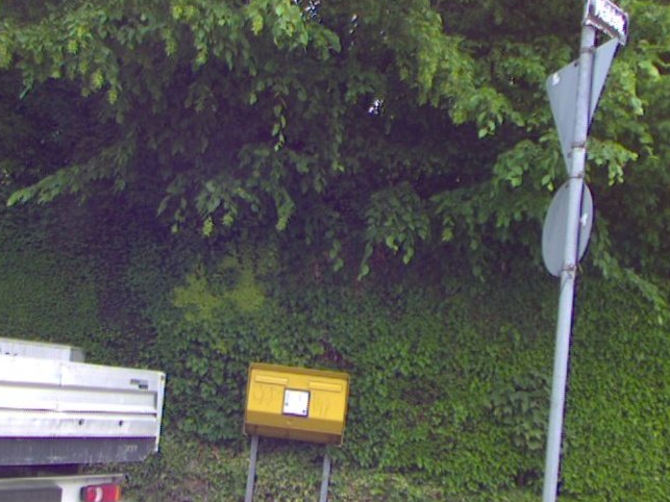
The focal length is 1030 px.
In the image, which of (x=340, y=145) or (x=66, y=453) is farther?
(x=340, y=145)

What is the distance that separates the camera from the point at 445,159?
8.72 m

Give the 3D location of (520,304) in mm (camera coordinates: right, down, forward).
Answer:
(1571, 466, 9192)

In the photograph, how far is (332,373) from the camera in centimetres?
856

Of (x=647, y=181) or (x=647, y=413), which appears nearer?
(x=647, y=181)

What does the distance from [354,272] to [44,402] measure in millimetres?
4191

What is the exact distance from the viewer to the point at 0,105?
27.9 ft

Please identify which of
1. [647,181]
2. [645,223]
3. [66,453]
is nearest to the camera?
[66,453]

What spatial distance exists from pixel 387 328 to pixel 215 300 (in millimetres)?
1509

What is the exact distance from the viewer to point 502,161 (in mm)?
9253

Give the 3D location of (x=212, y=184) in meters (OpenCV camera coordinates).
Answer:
(-0.96, -0.49, 7.91)

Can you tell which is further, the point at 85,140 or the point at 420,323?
the point at 420,323

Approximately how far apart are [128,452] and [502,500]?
13.5 feet

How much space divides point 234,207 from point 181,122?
2.58 feet

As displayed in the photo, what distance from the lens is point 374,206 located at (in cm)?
879

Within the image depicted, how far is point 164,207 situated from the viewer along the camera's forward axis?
8.08 meters

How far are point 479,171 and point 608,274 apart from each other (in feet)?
4.46

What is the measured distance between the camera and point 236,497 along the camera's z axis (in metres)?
8.98

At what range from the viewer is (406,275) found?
9.15 meters

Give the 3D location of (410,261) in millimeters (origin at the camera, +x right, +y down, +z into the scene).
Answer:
(560, 89, 8143)

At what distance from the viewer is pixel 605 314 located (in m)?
9.21

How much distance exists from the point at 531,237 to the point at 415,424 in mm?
1790

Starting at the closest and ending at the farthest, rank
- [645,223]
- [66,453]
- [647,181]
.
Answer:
[66,453] < [647,181] < [645,223]
